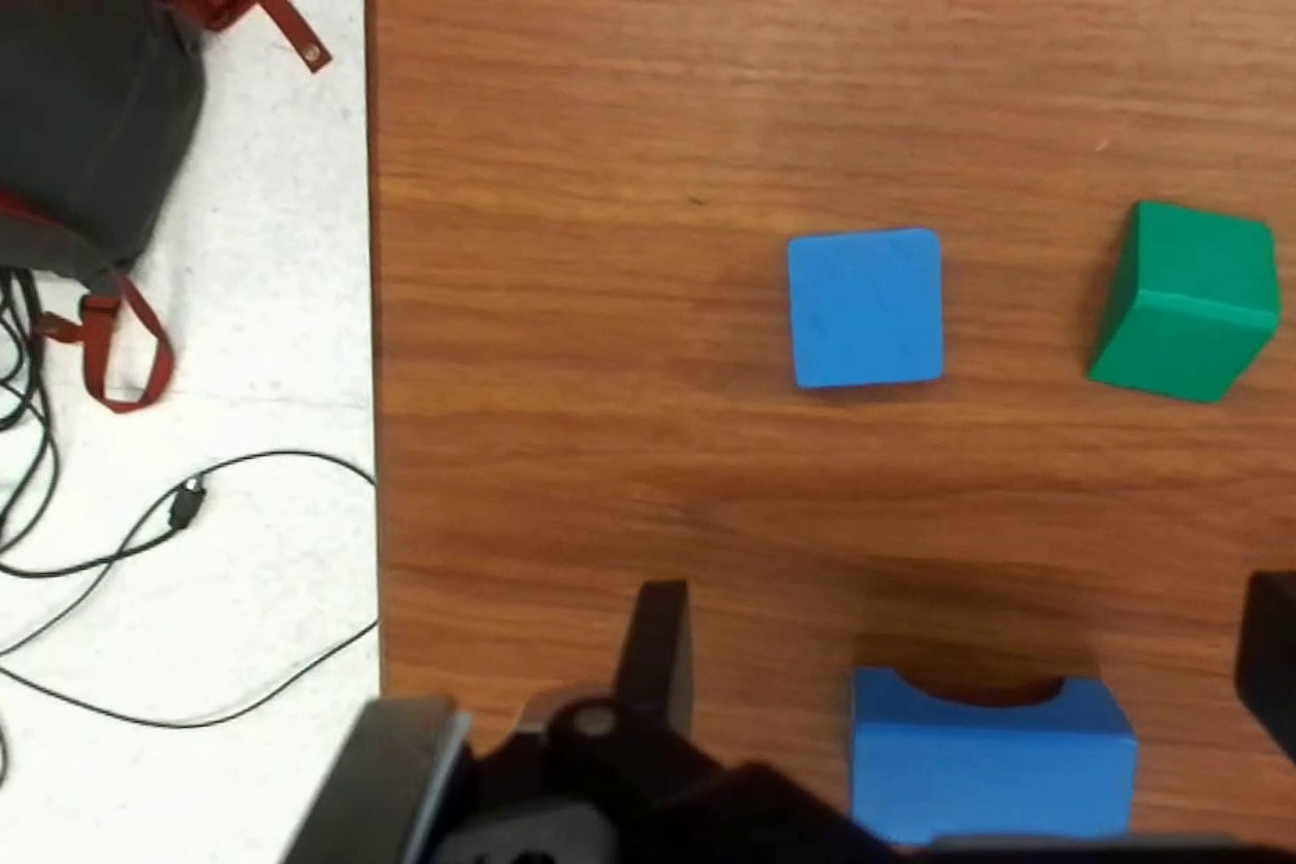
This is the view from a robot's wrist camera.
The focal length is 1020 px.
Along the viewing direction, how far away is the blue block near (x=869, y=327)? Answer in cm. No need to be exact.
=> 20 cm
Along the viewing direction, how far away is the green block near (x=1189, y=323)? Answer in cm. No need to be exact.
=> 21 cm
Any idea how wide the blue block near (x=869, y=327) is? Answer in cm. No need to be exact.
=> 3 cm
